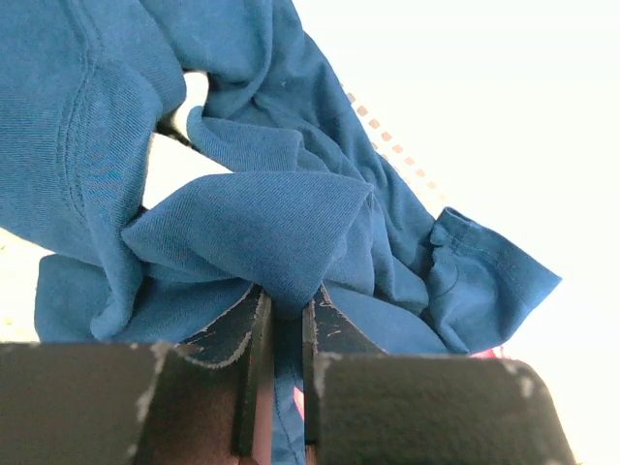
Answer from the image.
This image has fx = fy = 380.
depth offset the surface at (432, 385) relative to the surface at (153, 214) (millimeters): -88
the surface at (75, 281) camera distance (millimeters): 160
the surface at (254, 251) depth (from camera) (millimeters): 117
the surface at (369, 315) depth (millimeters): 184
